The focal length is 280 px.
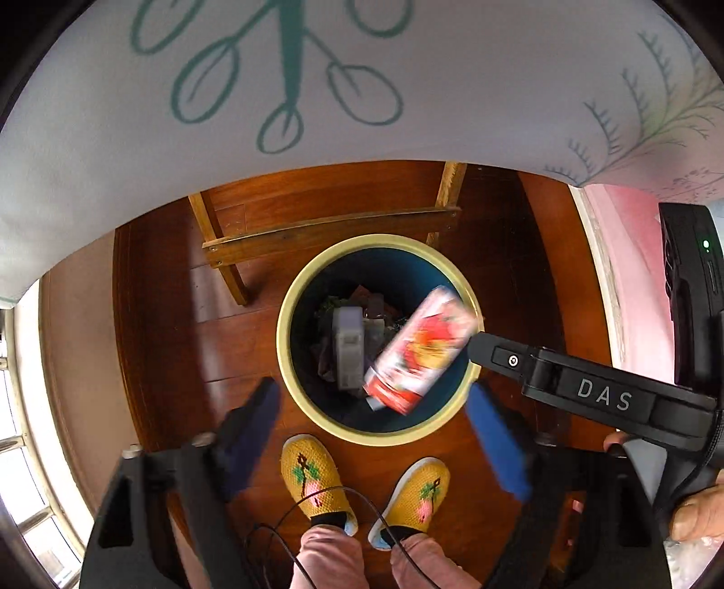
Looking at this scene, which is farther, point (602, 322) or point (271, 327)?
point (271, 327)

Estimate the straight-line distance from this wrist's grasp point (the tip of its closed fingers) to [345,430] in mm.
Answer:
185

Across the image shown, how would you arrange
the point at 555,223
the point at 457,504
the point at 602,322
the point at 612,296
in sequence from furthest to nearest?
the point at 457,504
the point at 555,223
the point at 602,322
the point at 612,296

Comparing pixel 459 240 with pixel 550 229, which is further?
pixel 459 240

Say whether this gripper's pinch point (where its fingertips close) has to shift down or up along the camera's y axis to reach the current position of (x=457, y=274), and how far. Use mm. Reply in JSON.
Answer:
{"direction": "up", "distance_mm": 78}

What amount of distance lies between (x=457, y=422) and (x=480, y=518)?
1.082 ft

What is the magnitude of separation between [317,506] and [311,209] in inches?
24.04

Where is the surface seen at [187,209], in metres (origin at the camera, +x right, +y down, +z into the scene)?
(-0.439, -0.237, 0.511)

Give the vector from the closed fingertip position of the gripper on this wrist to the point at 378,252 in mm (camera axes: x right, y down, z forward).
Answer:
(5, -105, 199)

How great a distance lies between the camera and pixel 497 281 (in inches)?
24.04

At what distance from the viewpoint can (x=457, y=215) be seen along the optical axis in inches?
17.22

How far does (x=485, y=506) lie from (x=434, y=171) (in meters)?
0.88

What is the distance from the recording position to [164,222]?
1.629 feet

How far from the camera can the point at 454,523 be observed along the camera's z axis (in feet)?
1.77

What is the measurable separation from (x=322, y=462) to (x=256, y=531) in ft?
0.95

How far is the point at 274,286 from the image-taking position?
535mm

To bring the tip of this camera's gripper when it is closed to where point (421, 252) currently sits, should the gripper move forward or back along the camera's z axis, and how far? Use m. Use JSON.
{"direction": "forward", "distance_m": 0.184}

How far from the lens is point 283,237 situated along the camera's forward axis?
380mm

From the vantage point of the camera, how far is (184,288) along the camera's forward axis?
1.631 feet

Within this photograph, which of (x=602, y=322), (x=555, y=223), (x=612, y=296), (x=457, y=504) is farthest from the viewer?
(x=457, y=504)

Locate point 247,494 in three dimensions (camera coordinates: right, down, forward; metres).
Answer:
(-0.285, 0.412, 0.474)

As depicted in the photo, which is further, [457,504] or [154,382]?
[457,504]

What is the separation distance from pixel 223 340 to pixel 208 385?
104 mm

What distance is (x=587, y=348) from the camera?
41.4 centimetres

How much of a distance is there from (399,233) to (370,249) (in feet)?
0.46

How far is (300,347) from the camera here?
14.35 inches

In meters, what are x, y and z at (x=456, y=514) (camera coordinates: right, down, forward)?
(0.210, 0.517, 0.544)
